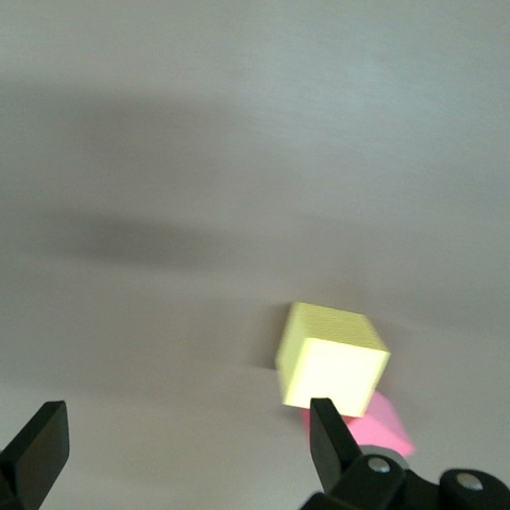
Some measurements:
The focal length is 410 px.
How far is the yellow cube at x=330, y=370 from the end effector fingertips?
A) 174 millimetres
B) 107 millimetres
A) 174 millimetres
